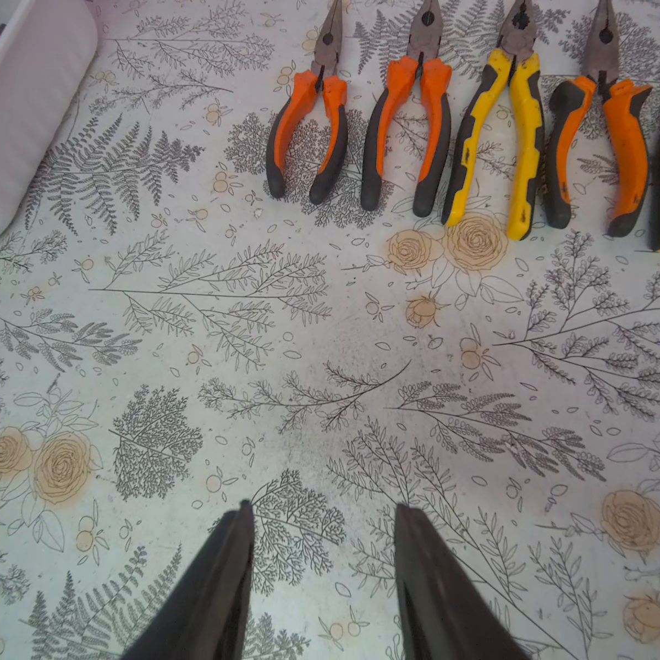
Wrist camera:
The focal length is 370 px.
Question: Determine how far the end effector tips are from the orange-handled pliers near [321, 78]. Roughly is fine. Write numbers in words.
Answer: two hundred eighty millimetres

